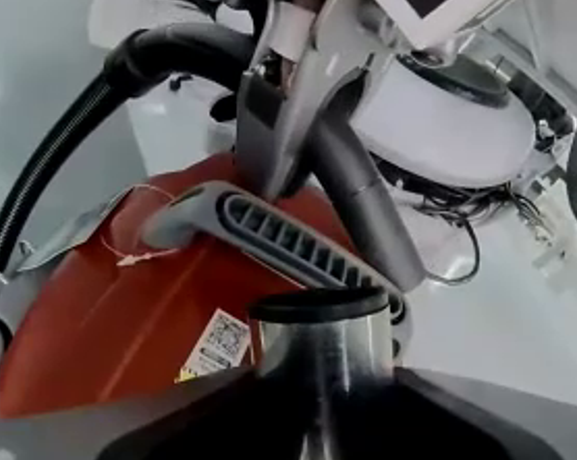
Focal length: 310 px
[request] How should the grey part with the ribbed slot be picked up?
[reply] Grip it firmly around its grey body and lift gently, taking care not to snag the string and tag nearby.
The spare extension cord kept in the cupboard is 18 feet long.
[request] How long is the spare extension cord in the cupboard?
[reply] The spare extension cord is 18 feet long.
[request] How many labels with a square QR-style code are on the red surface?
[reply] There is one label with a QR-style code on the red surface.
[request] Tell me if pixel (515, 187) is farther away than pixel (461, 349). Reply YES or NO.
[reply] YES.
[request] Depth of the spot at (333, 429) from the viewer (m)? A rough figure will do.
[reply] Approximately 0.08 meters.
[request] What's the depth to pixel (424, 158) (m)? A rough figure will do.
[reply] Approximately 0.32 meters.
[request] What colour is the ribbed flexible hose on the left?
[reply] Black.
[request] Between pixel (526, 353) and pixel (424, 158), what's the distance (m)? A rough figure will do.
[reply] Approximately 0.35 meters.
